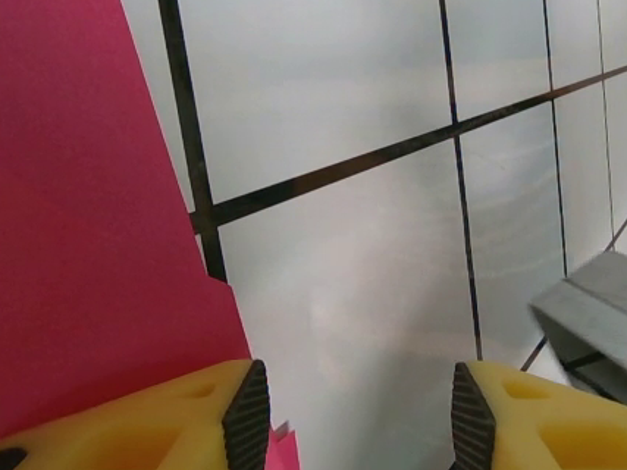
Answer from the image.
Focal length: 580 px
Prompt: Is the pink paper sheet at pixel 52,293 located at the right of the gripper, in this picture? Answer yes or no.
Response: no

